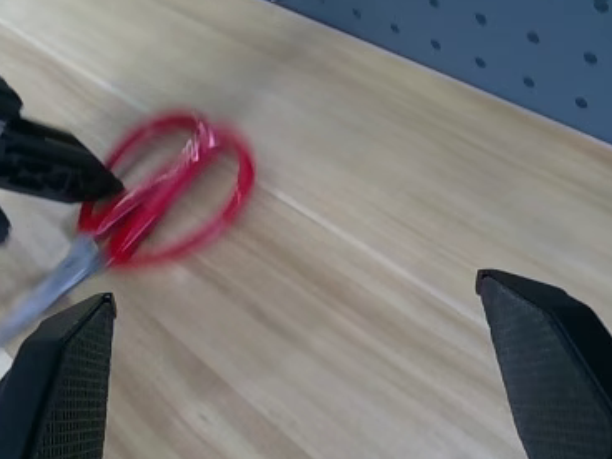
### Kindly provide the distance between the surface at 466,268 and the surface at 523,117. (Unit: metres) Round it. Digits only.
0.08

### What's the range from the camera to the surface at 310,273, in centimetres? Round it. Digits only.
28

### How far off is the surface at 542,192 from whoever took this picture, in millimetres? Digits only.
278

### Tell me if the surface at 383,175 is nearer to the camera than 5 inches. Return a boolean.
false

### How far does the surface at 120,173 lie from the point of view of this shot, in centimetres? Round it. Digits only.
33

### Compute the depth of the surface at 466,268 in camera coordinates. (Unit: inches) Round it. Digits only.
11

